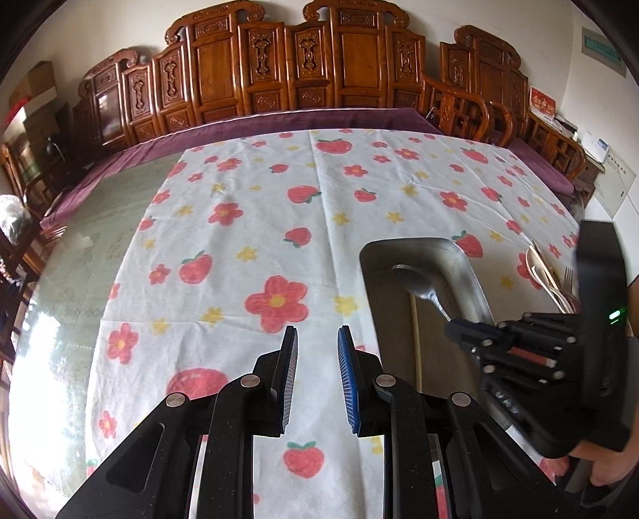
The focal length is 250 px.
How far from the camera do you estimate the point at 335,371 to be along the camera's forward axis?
219 mm

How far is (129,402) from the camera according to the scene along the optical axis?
182mm

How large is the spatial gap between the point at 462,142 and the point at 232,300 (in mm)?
724

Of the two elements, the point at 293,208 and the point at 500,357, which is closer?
the point at 500,357

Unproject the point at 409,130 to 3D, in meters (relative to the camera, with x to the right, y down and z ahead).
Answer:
(0.365, -0.534, 0.871)

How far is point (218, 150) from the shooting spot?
52.7 centimetres

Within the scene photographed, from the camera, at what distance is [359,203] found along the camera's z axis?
0.375 m

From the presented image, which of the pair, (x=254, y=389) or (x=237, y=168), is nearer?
(x=254, y=389)

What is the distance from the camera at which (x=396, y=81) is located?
0.976m

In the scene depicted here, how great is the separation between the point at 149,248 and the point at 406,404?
404 mm

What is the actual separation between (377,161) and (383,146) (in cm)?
8.2

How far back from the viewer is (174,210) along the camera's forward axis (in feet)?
1.261

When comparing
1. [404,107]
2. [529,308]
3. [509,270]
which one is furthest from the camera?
[404,107]

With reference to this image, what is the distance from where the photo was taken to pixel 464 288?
0.786ft

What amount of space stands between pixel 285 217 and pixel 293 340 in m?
0.270

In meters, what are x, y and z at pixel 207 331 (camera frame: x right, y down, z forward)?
(-0.123, 0.078, 0.244)

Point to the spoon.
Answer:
[416,282]

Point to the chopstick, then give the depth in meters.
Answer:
(418, 344), 0.231 meters

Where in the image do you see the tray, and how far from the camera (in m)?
(463, 261), 0.238 m

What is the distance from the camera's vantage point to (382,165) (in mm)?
455
